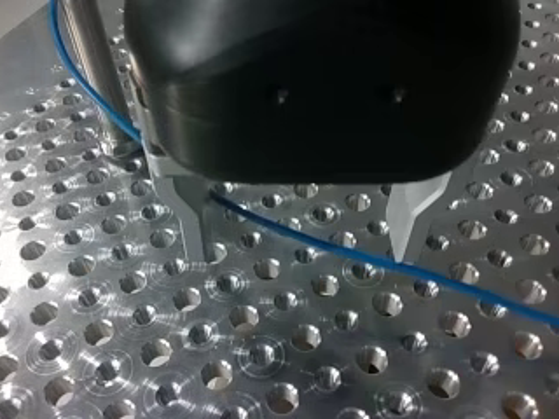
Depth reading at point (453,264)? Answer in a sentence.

It's 17.6 cm away.

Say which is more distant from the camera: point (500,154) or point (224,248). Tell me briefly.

Point (500,154), by depth.

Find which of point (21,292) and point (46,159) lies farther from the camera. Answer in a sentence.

The farther one is point (46,159).

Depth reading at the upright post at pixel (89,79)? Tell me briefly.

19.5 cm, roughly.

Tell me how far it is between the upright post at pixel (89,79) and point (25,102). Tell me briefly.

Estimated: 7.0 cm.

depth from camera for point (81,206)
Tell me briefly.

Somewhere near 19.9 cm.

